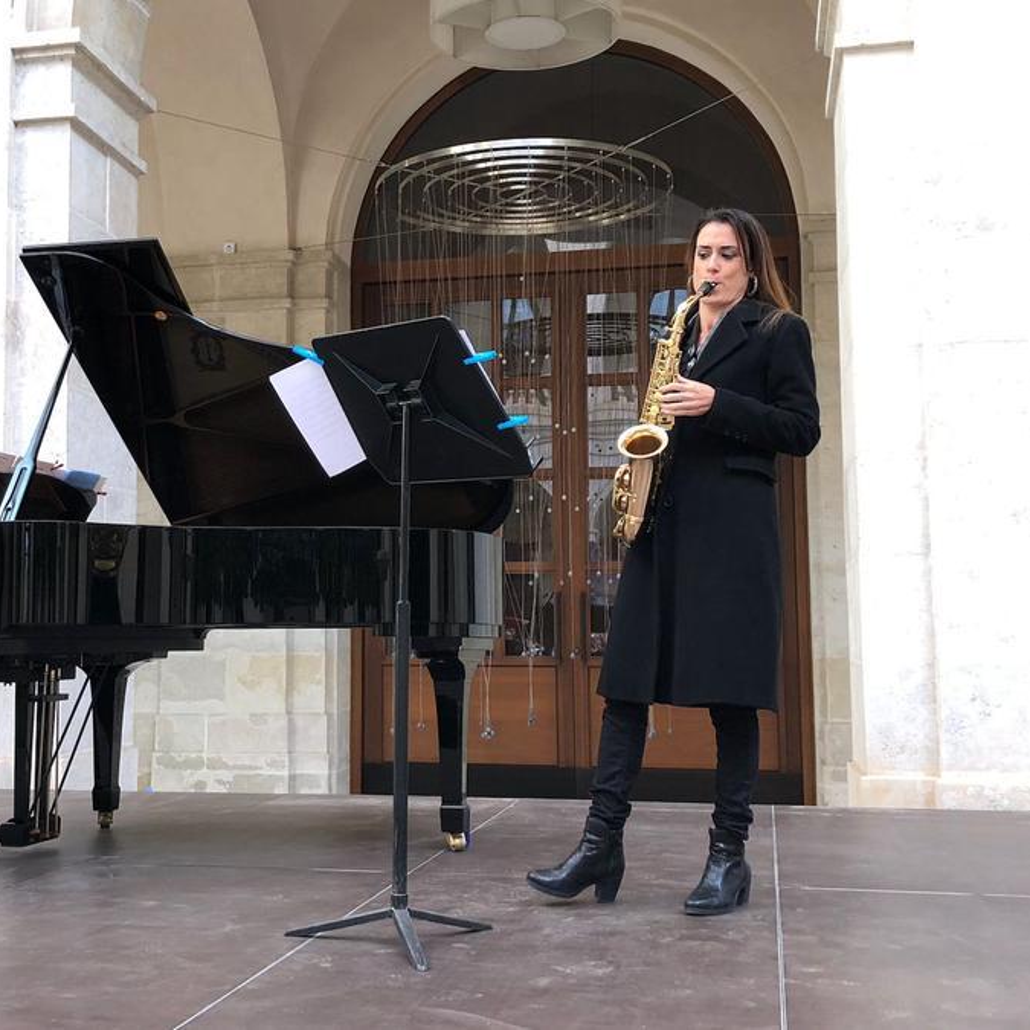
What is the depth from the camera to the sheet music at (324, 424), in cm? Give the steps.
Edges: (291, 365), (345, 472)
Real span across the line of sight ≈ 27.6 cm
Span in the image = √((345 − 291)² + (472 − 365)²) = 120 px
Focal length ≈ 1480 px
Depth = focal length × real span / span in the image = 1480 × 27.6 / 120 = 340.4 cm
